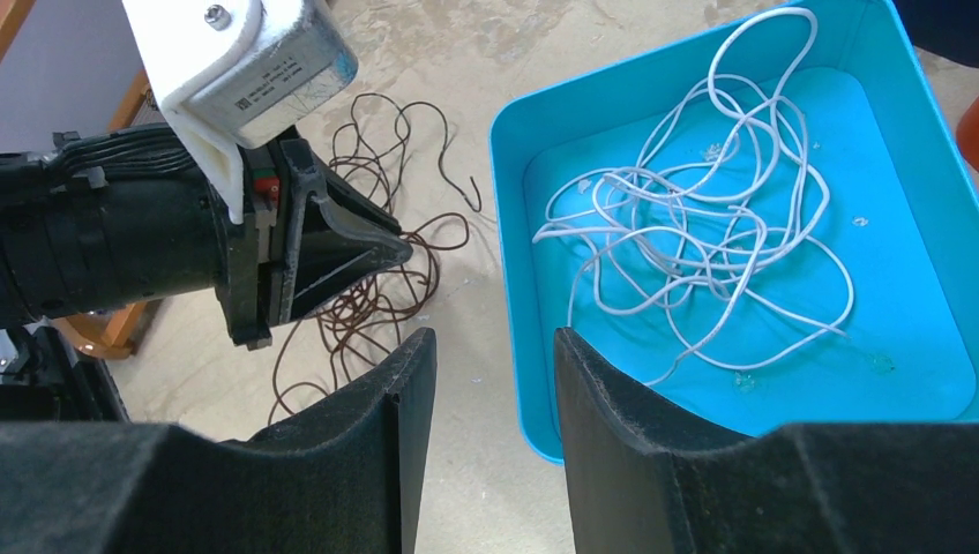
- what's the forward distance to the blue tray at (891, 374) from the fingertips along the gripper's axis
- It's 2.3 cm.
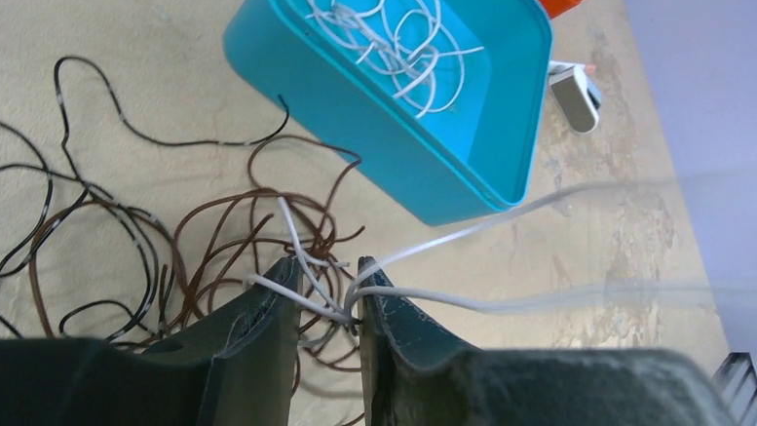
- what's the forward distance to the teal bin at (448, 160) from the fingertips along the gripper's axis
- It's 8.0 cm.
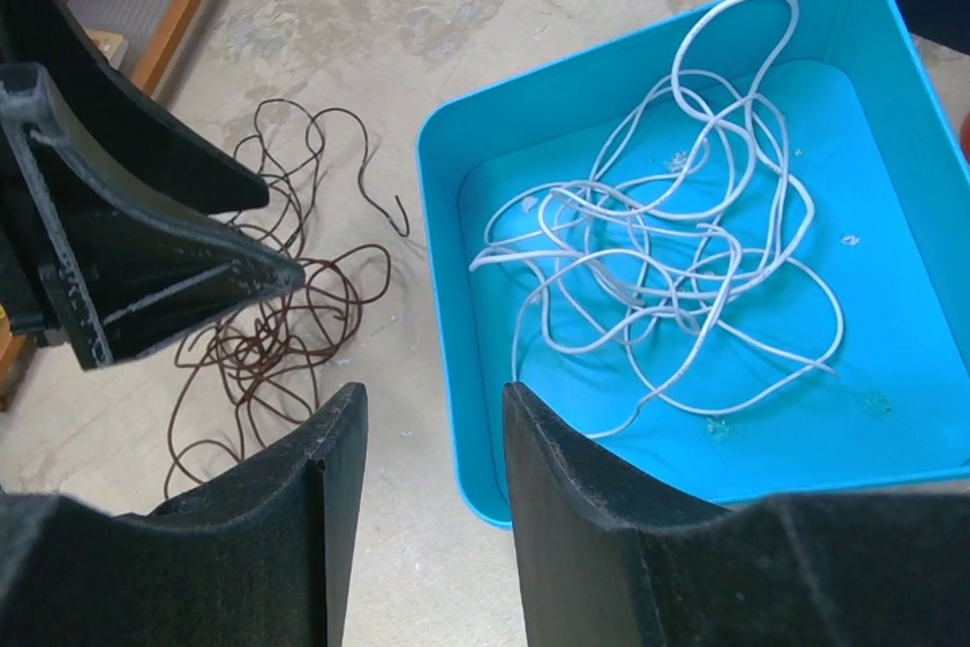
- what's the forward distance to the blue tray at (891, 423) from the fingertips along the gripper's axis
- It's 2.7 cm.
